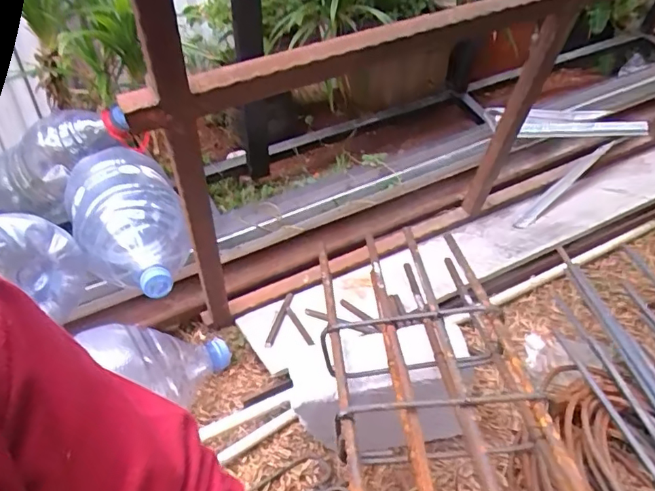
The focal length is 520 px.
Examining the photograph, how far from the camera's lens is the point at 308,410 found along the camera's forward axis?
0.78 m

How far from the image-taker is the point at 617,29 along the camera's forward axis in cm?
200.6

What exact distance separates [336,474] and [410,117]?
4.584 ft

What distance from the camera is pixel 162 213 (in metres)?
1.11

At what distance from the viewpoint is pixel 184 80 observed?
618 millimetres

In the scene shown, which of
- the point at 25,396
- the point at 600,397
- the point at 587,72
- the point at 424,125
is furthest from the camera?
the point at 587,72

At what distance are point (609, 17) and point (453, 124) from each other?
763 millimetres

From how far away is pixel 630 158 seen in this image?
1516mm

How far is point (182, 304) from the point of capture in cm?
117.0

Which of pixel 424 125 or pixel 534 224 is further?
pixel 424 125

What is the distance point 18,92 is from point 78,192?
0.70m

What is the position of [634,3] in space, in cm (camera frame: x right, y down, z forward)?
(115.2, -90.7, 196.2)

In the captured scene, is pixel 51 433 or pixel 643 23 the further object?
pixel 643 23

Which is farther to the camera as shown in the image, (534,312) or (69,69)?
(69,69)

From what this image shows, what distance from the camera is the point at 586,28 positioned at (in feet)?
6.80

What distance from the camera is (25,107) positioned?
1.64 metres

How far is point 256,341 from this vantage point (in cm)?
110.4

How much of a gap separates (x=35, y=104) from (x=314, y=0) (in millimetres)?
934

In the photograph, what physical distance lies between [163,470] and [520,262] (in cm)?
101.2

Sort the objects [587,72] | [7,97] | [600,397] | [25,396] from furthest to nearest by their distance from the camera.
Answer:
[587,72], [7,97], [600,397], [25,396]

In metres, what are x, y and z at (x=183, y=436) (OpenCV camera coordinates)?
(-0.097, 0.129, 0.353)

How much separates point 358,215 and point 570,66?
1313 millimetres

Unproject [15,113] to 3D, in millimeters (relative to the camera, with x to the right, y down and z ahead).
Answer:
(-974, -412, 1634)
